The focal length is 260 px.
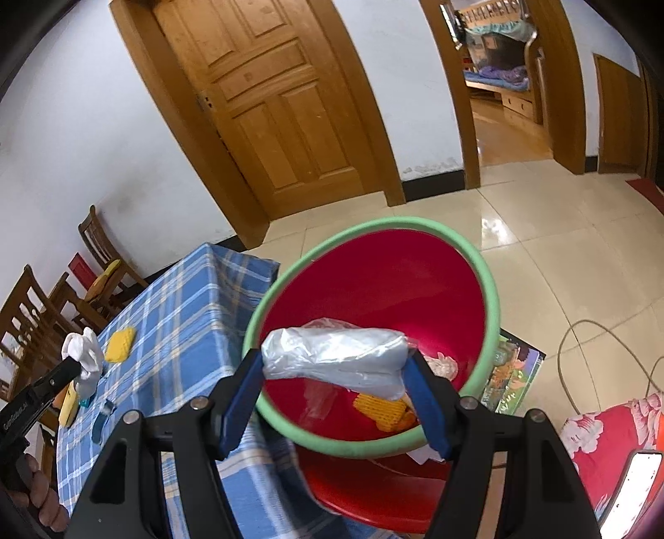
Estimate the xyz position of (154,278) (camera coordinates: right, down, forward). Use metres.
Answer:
(-1.488, -0.079, 1.753)

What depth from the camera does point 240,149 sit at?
1.290 m

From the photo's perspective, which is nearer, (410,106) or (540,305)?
(540,305)

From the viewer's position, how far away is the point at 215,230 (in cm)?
144.6

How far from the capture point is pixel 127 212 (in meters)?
1.285

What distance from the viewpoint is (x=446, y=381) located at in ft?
0.277

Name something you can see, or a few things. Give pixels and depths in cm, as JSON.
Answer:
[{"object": "plastic-wrapped wad", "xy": [336, 357], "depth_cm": 10.8}, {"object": "bin", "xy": [415, 290], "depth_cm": 33.1}]

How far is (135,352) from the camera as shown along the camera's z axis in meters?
0.284

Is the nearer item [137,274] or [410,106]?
[410,106]

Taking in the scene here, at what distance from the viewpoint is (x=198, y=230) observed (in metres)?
1.439

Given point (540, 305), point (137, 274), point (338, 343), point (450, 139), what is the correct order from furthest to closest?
1. point (137, 274)
2. point (450, 139)
3. point (540, 305)
4. point (338, 343)

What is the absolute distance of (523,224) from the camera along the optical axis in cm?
87.3

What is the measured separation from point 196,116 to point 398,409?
155.8 cm

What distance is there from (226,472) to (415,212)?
1.267m

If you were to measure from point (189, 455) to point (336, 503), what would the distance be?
16.2 centimetres

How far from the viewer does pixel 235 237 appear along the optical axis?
147.1 centimetres

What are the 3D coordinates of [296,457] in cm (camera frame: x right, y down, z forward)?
(-3.1, 14.6, 18.4)
